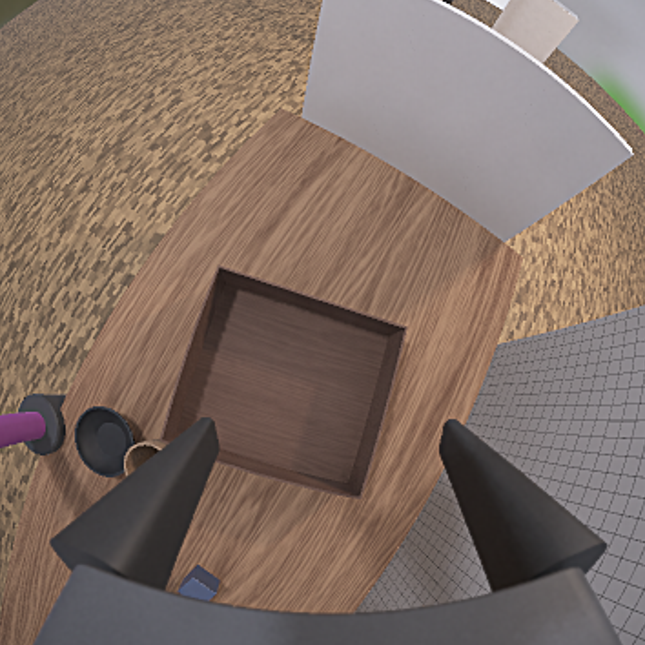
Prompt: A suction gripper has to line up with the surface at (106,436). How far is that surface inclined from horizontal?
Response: ~2 degrees

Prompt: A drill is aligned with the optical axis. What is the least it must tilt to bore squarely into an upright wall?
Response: ~76 degrees

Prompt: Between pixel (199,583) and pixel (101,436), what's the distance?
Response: ~23.6 centimeters

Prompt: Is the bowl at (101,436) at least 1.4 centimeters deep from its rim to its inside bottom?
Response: Yep

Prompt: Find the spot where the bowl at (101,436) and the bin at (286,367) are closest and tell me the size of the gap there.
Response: ~4.9 centimeters

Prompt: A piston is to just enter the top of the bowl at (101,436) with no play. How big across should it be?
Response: ~8.8 centimeters

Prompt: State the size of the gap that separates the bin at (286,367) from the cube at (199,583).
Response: ~18.2 centimeters

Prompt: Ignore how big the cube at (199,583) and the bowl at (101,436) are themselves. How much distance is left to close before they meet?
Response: ~16.3 centimeters

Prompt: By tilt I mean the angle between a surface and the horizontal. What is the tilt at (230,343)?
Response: ~0 degrees

